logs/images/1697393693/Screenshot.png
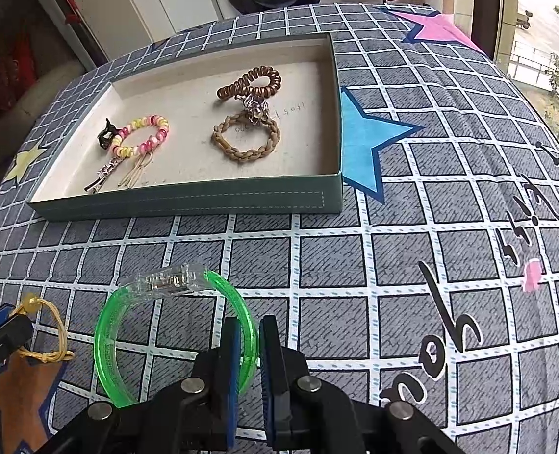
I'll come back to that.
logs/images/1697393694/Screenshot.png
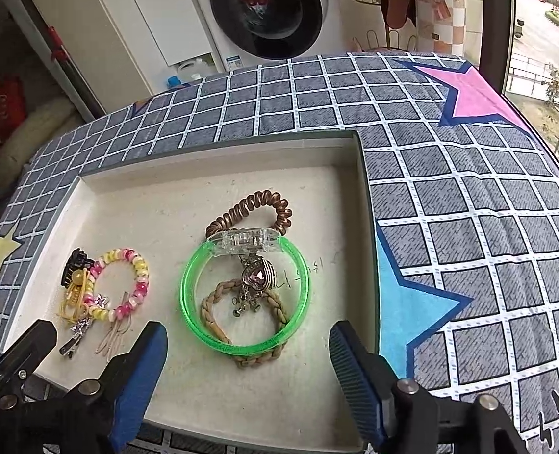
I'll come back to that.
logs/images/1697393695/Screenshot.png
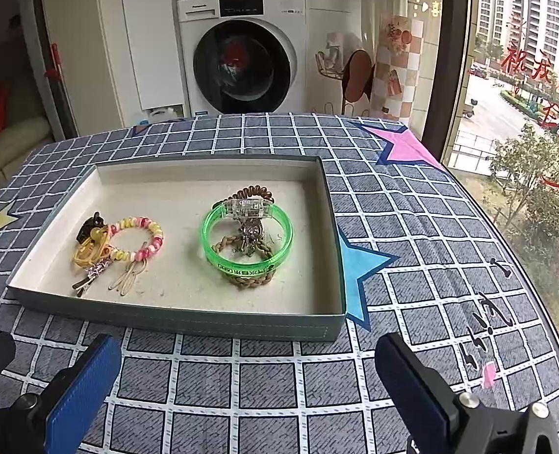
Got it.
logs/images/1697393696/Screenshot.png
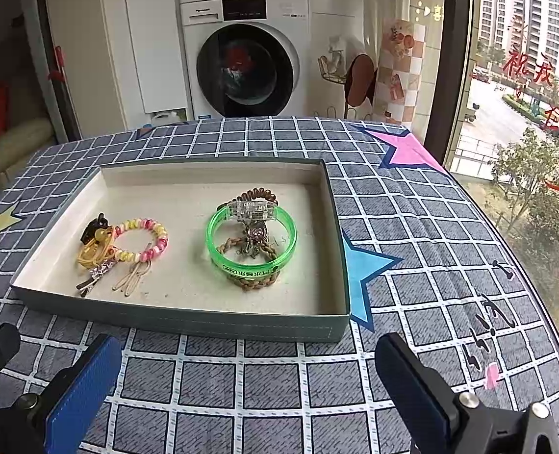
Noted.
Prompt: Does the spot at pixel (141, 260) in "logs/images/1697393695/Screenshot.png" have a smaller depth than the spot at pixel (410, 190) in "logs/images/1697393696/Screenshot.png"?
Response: yes

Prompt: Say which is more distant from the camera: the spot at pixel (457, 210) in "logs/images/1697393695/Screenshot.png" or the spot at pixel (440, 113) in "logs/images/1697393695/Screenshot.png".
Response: the spot at pixel (440, 113) in "logs/images/1697393695/Screenshot.png"

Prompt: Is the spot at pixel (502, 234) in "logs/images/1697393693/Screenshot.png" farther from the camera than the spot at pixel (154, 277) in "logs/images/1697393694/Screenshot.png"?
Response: no

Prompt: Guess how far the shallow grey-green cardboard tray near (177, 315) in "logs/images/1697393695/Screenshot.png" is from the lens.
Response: 185mm

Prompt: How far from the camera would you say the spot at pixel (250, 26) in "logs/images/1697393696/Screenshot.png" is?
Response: 1079mm

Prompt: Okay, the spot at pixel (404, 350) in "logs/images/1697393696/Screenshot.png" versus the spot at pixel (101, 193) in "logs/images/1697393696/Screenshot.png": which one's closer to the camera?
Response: the spot at pixel (404, 350) in "logs/images/1697393696/Screenshot.png"

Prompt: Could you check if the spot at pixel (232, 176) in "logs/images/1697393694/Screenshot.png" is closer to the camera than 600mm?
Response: yes

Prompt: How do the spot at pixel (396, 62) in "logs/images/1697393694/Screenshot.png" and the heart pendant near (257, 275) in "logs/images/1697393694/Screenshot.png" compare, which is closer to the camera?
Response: the heart pendant near (257, 275) in "logs/images/1697393694/Screenshot.png"

